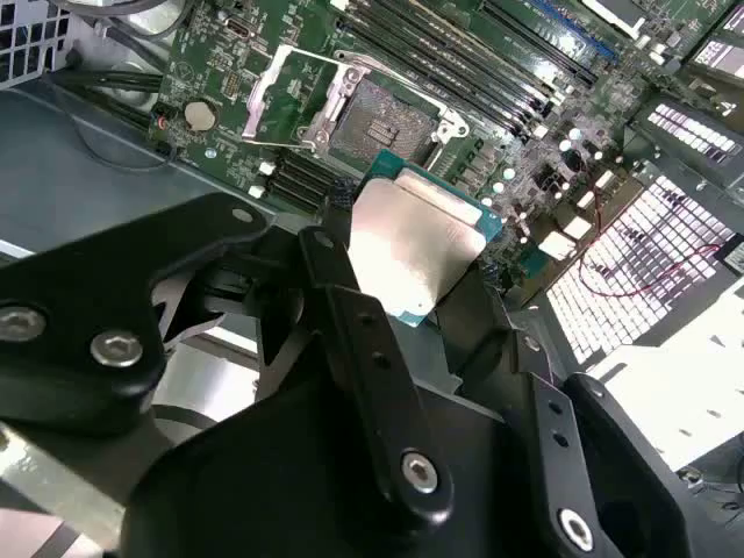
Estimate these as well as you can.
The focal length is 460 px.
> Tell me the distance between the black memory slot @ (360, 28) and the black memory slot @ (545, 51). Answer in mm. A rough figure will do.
about 114 mm
